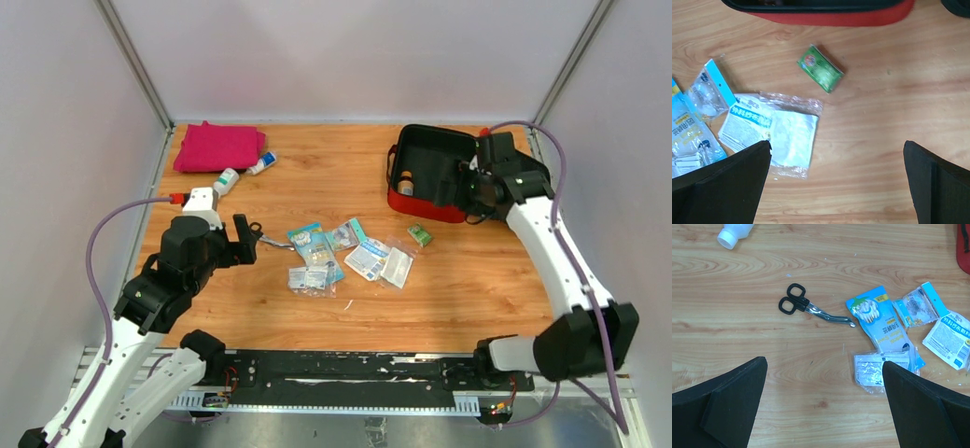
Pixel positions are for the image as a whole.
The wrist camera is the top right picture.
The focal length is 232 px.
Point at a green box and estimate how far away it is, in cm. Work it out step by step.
Location: (821, 68)
Endpoints: (804, 53), (836, 84)
Span in the image = √((836 - 804)² + (84 - 53)²) = 45 px
True span ≈ 6.1 cm
Depth = focal length · true span / span in the image = 232 · 6.1 / 45 = 31.4 cm
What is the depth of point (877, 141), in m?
0.34
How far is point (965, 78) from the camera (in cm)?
29.4
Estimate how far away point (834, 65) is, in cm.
32.0
